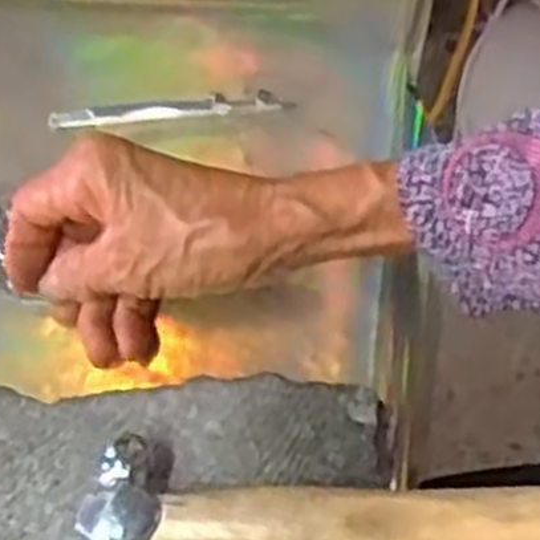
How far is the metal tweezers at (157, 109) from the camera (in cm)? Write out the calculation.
Edges: (48, 126), (291, 101)
Physical size across the line of sight ≈ 11.1 cm
Size in the image = √((291 − 48)² + (126 − 101)²) = 244 px
Focal length ≈ 1060 px
Depth = focal length × physical size ÷ size in the image = 1060 × 11.1 ÷ 244 = 48.2 cm
